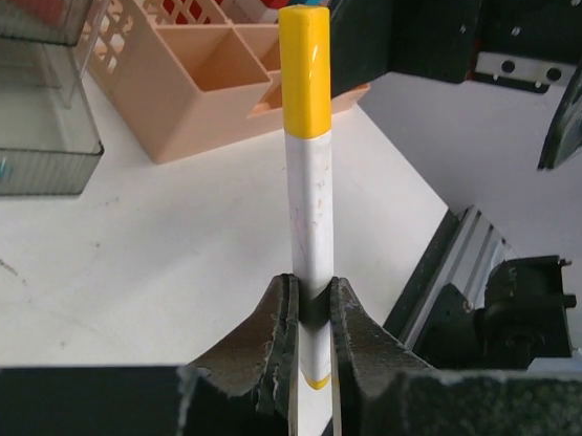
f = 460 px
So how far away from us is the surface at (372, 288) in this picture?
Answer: 18.2 inches.
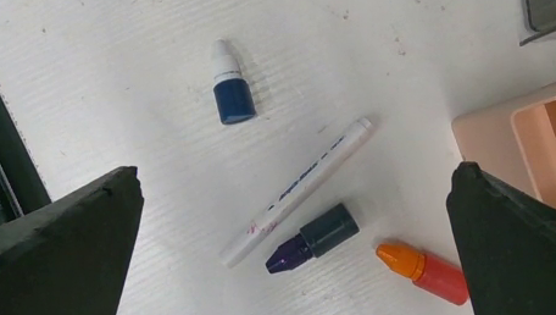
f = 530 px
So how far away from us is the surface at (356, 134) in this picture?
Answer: 12.5 inches.
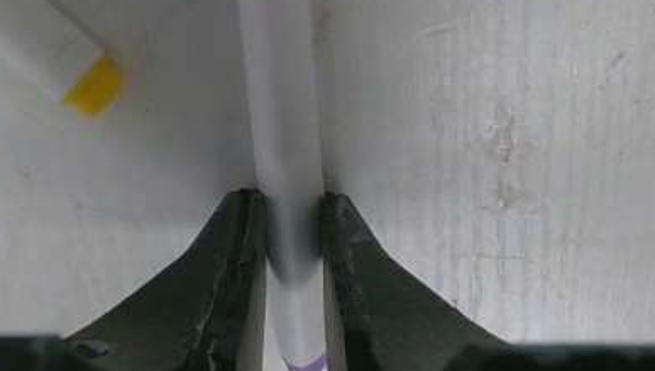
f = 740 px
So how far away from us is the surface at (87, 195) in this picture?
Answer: 6.0 inches.
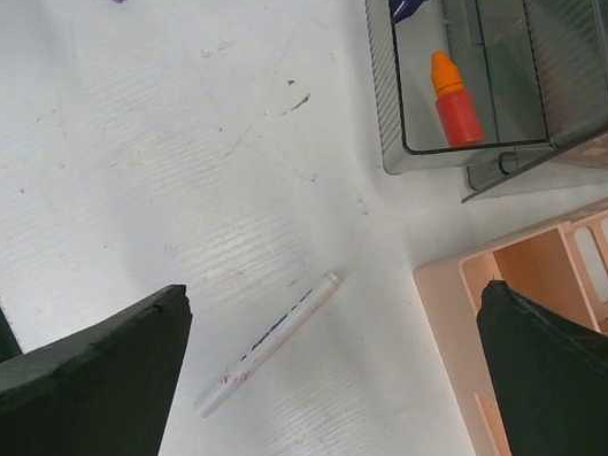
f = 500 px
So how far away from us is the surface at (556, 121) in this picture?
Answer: 9.5 inches.
